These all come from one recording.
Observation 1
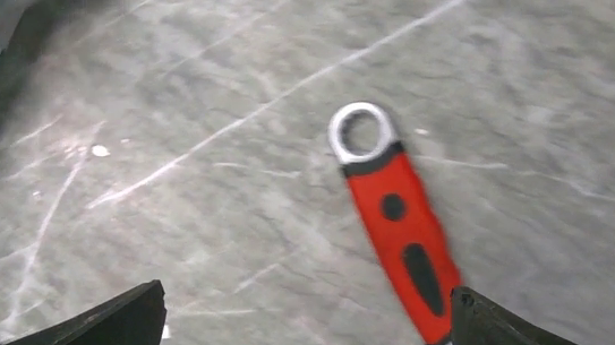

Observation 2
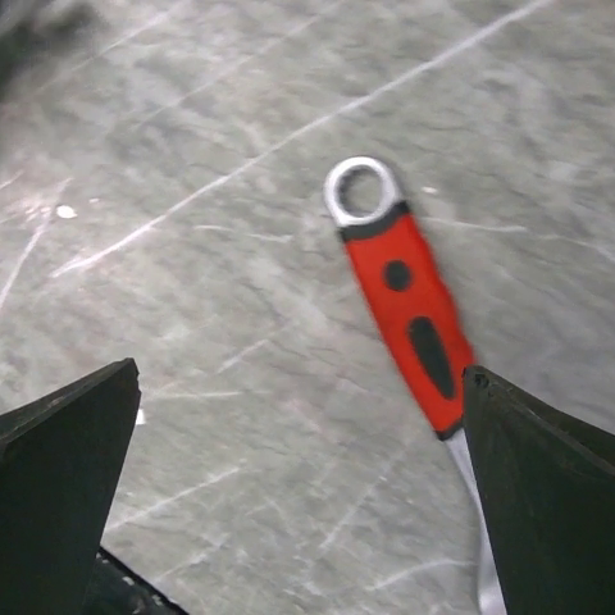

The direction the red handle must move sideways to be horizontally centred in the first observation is left.
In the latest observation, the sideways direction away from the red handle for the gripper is left.
